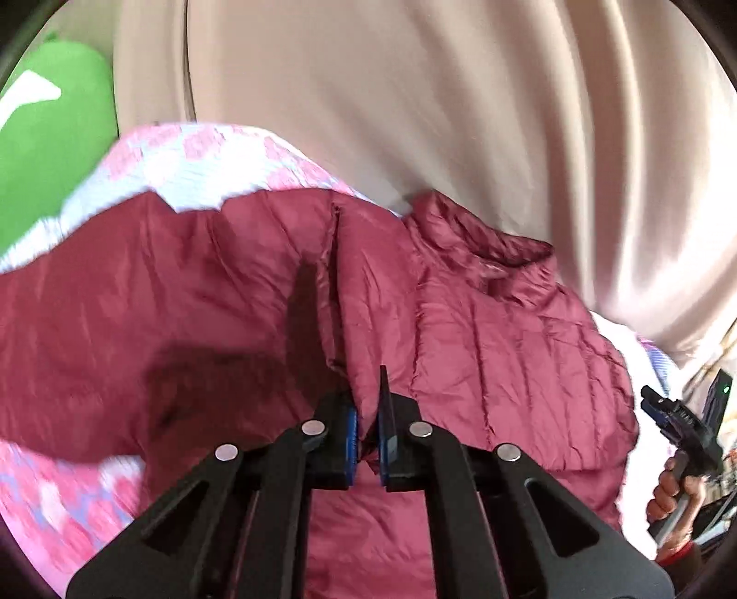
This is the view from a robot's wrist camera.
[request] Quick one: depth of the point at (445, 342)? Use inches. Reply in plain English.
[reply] The z-distance from the camera to the point at (445, 342) is 7.9 inches.
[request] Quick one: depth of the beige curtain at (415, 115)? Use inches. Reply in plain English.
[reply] The z-distance from the camera to the beige curtain at (415, 115) is 9.8 inches.
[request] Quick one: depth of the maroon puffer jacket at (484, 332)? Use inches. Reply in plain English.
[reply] The z-distance from the camera to the maroon puffer jacket at (484, 332) is 8.9 inches.
